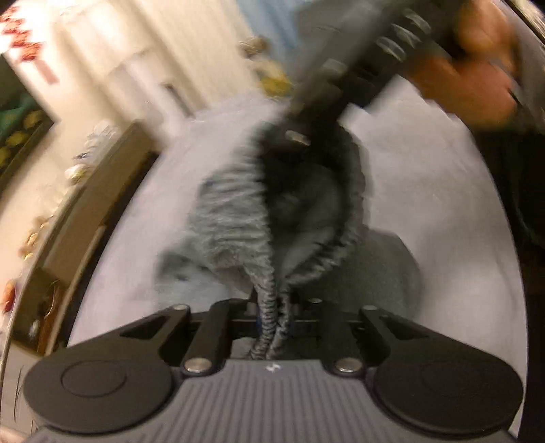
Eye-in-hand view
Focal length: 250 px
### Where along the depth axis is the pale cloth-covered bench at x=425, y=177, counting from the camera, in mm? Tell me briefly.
Looking through the camera, the pale cloth-covered bench at x=425, y=177 is about 219 mm away.

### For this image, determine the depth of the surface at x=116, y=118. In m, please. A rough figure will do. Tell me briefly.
The surface at x=116, y=118 sits 1.61 m from the camera.

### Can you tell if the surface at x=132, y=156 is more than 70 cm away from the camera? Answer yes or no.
Yes.

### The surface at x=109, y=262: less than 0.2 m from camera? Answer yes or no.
No.

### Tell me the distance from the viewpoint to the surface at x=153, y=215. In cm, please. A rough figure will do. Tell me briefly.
The camera sees the surface at x=153, y=215 at a depth of 40 cm.

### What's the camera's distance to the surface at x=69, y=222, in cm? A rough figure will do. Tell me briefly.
Measured from the camera, the surface at x=69, y=222 is 108 cm away.

